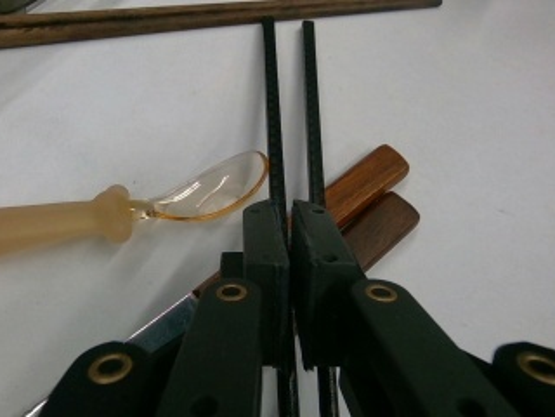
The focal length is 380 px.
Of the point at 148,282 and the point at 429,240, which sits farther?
the point at 429,240

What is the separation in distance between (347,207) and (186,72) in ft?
0.32

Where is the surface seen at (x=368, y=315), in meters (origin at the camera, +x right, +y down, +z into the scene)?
(0.015, 0.018, 0.065)

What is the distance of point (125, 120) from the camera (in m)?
0.15

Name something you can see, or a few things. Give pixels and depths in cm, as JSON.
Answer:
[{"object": "black chopsticks", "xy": [313, 106], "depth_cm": 17.2}]

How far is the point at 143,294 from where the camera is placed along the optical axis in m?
0.12

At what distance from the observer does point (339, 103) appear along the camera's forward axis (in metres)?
0.18

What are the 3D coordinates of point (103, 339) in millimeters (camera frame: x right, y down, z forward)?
(-55, 41, 114)

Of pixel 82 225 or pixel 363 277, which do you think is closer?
pixel 363 277

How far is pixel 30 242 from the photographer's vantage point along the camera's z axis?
113 millimetres

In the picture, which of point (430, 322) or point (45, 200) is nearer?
point (430, 322)

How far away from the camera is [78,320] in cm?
11.5

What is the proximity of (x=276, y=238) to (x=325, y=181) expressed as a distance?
7.5 cm

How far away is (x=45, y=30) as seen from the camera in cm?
16.3

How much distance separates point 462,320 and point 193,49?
0.539 feet

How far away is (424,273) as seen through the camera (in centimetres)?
14.6

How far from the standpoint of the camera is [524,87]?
209 millimetres

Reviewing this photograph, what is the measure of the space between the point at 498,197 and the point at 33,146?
0.20 meters
